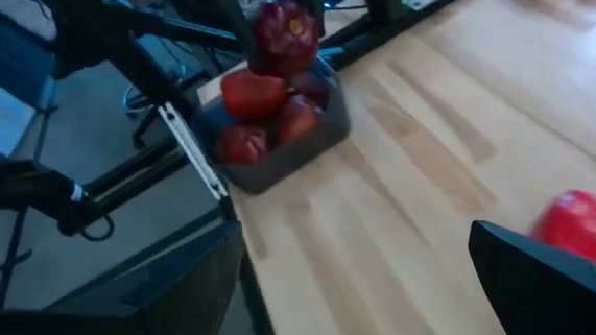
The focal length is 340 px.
Suppose the image is cut down the middle and the two halves trade places. Would the red pepper @ (588, 225) then sit in the left-hand half?
yes

To slide the red pepper @ (588, 225) toward the centre of the photo, which side of it should I push, right or left?
right

